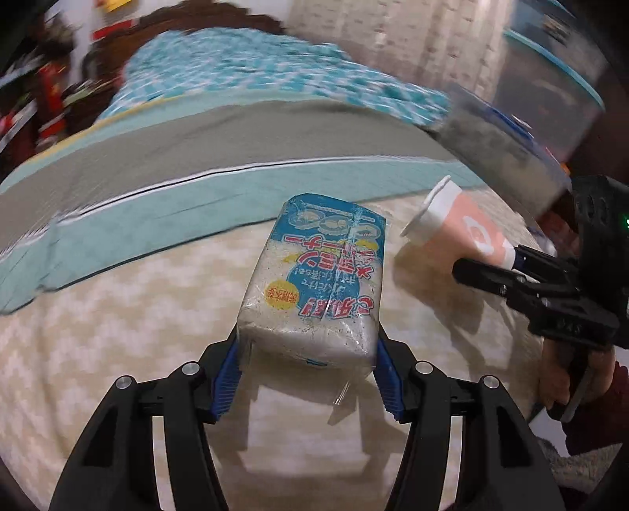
[request] Estimate the blue-and-white plastic packet's real width, not how big it looks in the image. I need it in centimeters.
[reply] 6 cm.
[request] Farther one, the blue-and-white plastic packet or the cup?
[reply] The cup.
[request] Measure how far the beige zigzag cover located at [118, 334] and the blue-and-white plastic packet located at [319, 283] are from each other. I need it in centimeters.
[reply] 13 cm.
[request] the depth at the beige zigzag cover? I need it in centimeters.
[reply] 11 cm.
